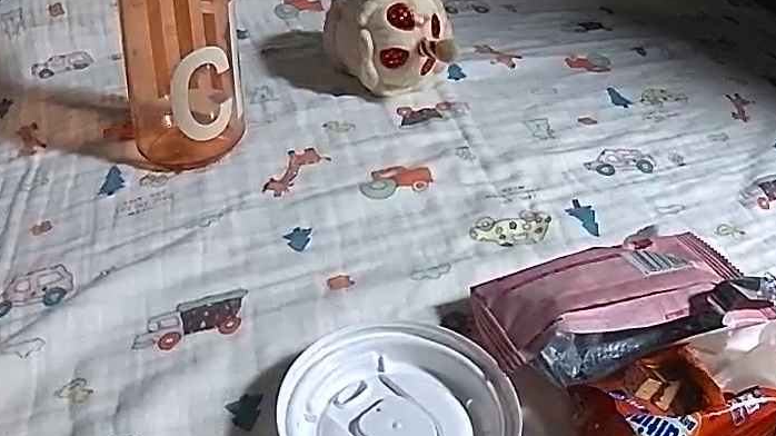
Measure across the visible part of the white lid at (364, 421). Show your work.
Actual size ≈ 9.8 cm
Edge pixels: (276, 421), (520, 421)
Size in the image = 520 - 276 = 244 px
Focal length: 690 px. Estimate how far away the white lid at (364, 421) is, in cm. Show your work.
Distance = focal length · actual size / size in the image = 690 · 9.8 / 244 = 27.7 cm
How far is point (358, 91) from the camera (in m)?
0.480
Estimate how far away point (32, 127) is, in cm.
41.6
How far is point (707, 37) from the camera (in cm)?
65.4
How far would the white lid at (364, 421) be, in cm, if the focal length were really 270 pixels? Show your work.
Distance = focal length · actual size / size in the image = 270 · 9.8 / 244 = 10.8 cm
